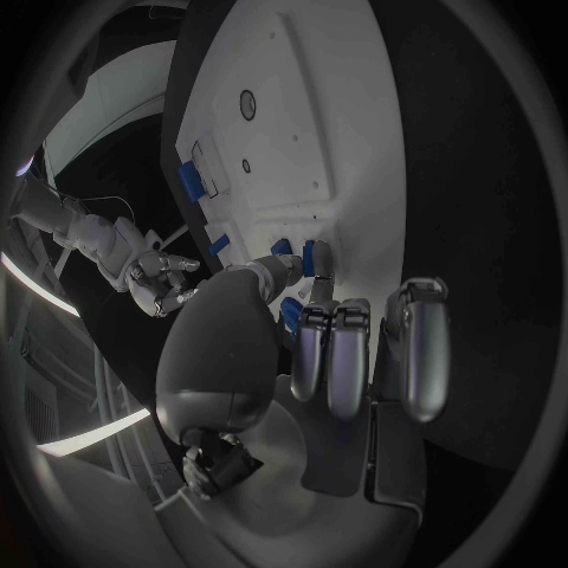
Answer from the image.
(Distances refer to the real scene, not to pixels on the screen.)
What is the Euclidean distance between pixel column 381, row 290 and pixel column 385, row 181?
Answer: 7.4 cm.
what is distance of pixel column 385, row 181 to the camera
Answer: 8.1 cm.
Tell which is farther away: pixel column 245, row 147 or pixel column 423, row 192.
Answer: Pixel column 245, row 147.
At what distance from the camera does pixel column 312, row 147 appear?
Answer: 9.1 cm.
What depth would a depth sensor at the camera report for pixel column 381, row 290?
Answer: 12.5 cm.
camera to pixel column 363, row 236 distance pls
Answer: 11.2 cm.
